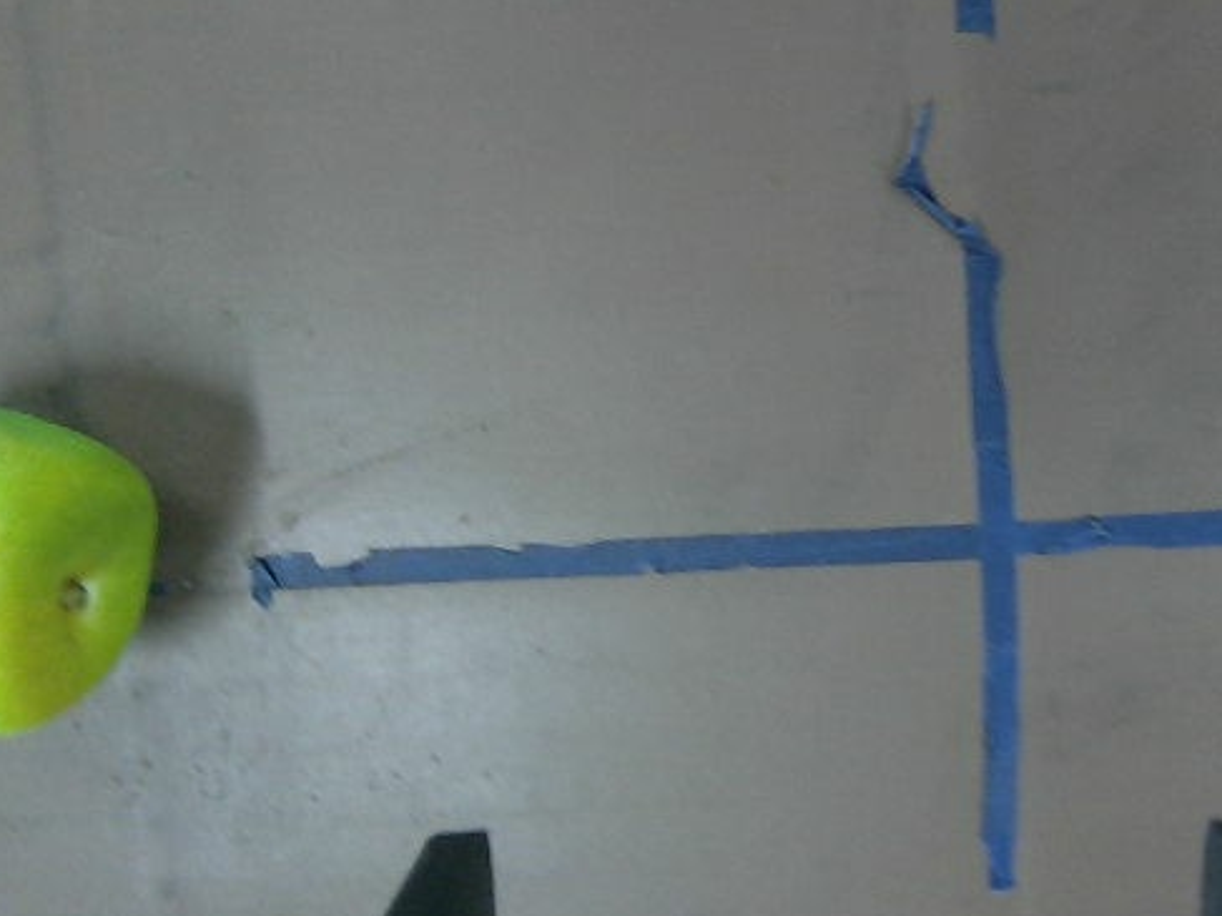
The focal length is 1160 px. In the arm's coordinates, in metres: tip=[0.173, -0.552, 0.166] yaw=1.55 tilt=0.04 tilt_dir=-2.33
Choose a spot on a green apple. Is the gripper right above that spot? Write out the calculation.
Green apple: at (51, 513)
Where the gripper would land: (820, 603)
Error right in the image ≈ -0.182 m
Error up in the image ≈ 0.035 m
Image right, in the arm's axes = (cos(yaw), sin(yaw)) = (cos(1.55), sin(1.55)) = (0.021, 1.000)
Image up, in the arm's axes = (-sin(yaw), cos(yaw)) = (-1.000, 0.021)
Move = error right · image right + error up · image up = -0.182 · (0.021, 1.000) + 0.035 · (-1.000, 0.021) = (-0.039, -0.181) m
Goal = tip + move = (0.173, -0.552) + (-0.039, -0.181) = (0.134, -0.733) m
Distance to move = √((-0.039)² + (-0.181)²) = 0.185 m
Lined up (within 0.02 m)? 0.185 ≥ 0.02, so no
